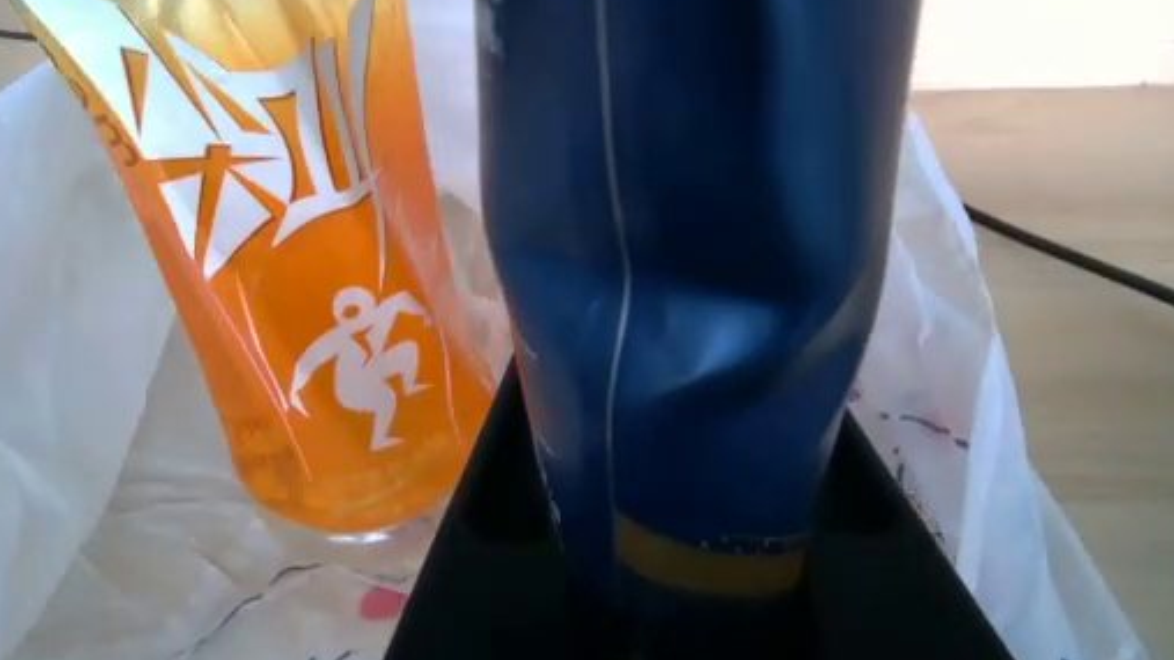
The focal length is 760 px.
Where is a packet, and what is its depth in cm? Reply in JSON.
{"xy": [218, 31], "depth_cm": 11.8}
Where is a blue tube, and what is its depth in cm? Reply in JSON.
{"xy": [698, 45], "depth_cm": 4.5}
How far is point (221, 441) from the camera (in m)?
0.213
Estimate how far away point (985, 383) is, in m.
0.181
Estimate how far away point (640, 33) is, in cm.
4.5
